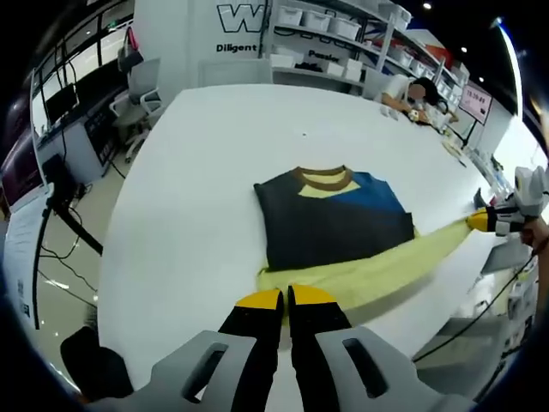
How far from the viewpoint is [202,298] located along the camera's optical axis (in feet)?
0.68

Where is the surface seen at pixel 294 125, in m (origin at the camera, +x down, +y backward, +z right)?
(-0.249, -0.525, 0.049)

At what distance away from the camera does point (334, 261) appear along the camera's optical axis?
0.863ft

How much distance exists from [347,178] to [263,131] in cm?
26.2

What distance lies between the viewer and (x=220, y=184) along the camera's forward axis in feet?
1.10

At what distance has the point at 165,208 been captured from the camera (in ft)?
0.94

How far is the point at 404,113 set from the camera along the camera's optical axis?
1041 millimetres

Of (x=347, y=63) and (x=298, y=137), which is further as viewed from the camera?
(x=347, y=63)

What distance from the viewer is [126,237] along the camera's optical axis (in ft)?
0.78

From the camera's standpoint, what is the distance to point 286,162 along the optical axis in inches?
15.81

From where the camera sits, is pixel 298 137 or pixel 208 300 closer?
pixel 208 300

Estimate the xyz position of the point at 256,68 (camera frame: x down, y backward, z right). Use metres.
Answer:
(-0.802, -0.832, -0.128)

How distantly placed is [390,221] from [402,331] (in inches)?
8.82

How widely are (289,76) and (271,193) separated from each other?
95.88 inches

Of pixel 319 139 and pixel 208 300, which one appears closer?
pixel 208 300

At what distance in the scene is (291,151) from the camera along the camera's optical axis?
431mm

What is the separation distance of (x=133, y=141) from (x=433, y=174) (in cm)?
253.1

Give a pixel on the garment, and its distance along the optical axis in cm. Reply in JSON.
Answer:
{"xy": [334, 219], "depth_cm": 31.3}
